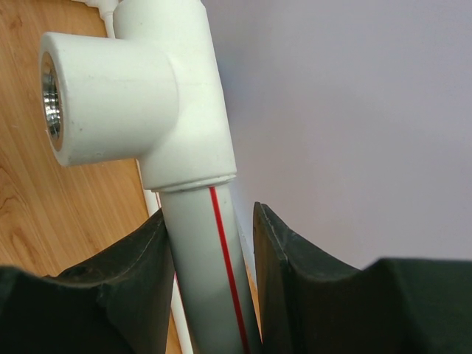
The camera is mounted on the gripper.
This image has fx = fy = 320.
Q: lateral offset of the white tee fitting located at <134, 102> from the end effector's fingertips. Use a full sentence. Compared with the fingertips, the white tee fitting located at <134, 102> sits off to the side by 0.6 in to the left.
